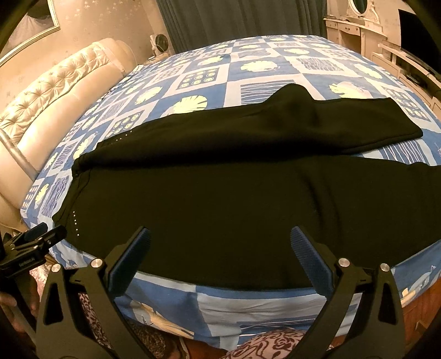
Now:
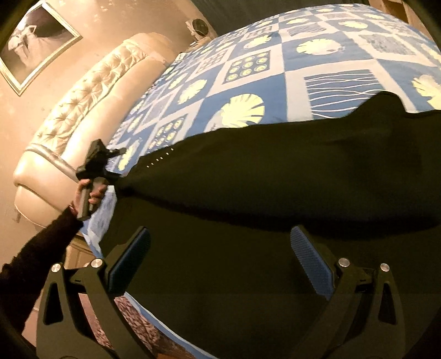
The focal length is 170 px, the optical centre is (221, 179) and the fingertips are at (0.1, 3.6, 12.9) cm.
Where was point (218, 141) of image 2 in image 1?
[171, 120]
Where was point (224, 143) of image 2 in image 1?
[176, 121]
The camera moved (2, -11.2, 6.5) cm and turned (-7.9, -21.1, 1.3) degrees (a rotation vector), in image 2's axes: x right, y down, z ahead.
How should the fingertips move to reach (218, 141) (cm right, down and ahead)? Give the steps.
In image 1: (171, 120)
Lens distortion: too large to triangulate
Estimated depth ~ 28.7 cm
Right of the camera ~ -0.6 cm
Down from the camera ~ -6.6 cm
From the fingertips = (right, down, depth) - fingertips = (-0.6, -6.6, 28.7) - (0.1, 3.6, 12.9) = (-0.7, -10.2, 15.8) cm
If I closed now, would that point be between the fingertips? no
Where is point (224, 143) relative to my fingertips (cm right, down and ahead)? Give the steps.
In image 1: (176, 121)
Lens distortion: too large to triangulate
Estimated depth ~ 27.4 cm
Right of the camera = (x - centre x) * depth / focal length = (224 - 221) * 27.4 / 170 = 0.5 cm
Down from the camera = (y - centre y) * depth / focal length = (143 - 179) * 27.4 / 170 = -5.8 cm
From the fingertips = (right, down, depth) - fingertips = (0.5, -5.8, 27.4) - (0.1, 3.6, 12.9) = (0.4, -9.4, 14.5) cm
If I closed now, would that point be between the fingertips? no
